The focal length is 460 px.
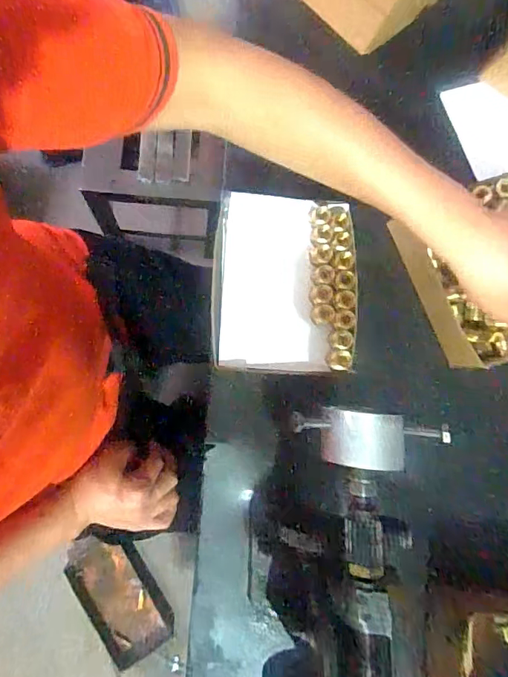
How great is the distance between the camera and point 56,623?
966 millimetres

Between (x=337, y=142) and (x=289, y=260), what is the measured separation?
13.9 cm

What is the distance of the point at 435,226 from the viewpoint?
333mm

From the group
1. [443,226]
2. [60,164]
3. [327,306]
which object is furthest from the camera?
[60,164]

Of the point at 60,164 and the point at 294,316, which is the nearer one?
the point at 294,316

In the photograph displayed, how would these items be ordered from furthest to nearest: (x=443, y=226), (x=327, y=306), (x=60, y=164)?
(x=60, y=164) > (x=327, y=306) > (x=443, y=226)

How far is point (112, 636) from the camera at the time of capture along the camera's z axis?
990 mm

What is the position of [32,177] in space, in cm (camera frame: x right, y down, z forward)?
(-33.6, -24.7, 62.2)

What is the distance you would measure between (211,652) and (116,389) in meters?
0.258

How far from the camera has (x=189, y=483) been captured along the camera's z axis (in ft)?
1.800

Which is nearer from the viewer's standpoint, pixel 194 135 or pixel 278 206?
pixel 278 206

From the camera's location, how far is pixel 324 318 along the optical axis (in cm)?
40.5

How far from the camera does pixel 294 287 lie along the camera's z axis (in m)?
0.422

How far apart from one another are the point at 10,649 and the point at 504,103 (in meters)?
1.218

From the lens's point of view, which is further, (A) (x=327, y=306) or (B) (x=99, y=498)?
(B) (x=99, y=498)

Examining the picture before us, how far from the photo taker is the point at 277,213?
0.410m

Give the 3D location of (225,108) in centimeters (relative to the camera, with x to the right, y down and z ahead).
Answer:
(-1.9, -15.3, 28.1)

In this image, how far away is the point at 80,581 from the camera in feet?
3.238

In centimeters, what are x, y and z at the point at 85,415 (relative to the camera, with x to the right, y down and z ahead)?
(-17.7, 7.4, 46.8)

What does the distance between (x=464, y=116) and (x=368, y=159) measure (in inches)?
11.50

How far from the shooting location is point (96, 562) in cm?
100.0

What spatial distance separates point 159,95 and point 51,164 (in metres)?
0.468

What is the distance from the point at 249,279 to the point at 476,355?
0.685 ft
